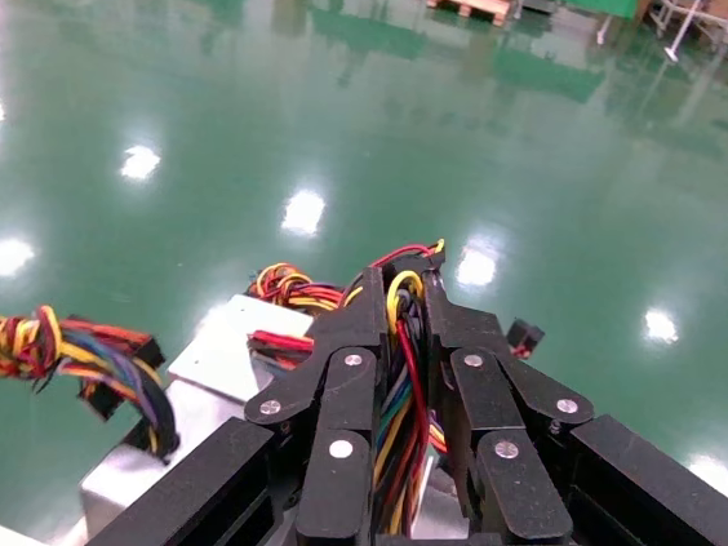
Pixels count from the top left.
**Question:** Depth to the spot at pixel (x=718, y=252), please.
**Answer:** ~2832 millimeters

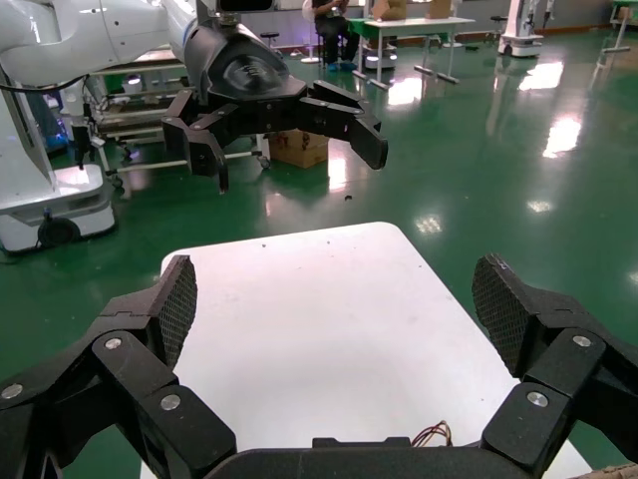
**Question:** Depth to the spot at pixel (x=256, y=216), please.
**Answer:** ~2469 millimeters

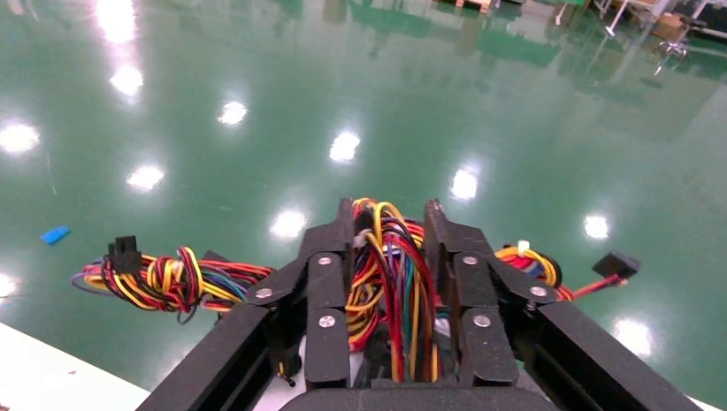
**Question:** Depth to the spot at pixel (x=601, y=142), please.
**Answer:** ~2931 millimeters

